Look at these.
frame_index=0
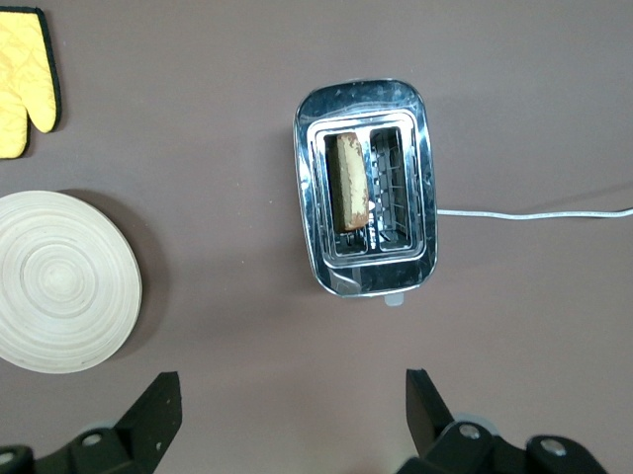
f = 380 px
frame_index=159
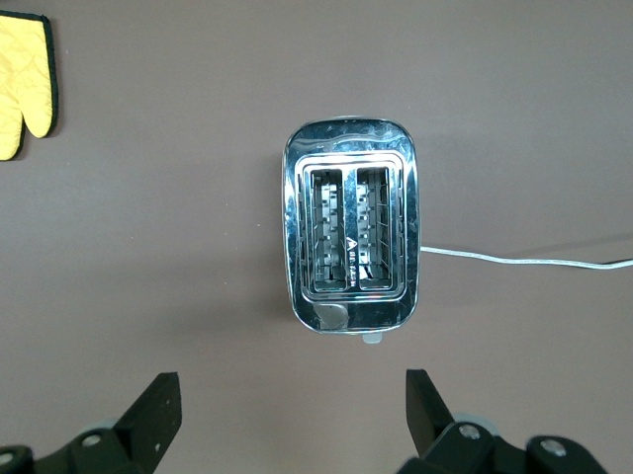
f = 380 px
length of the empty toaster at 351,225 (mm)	247
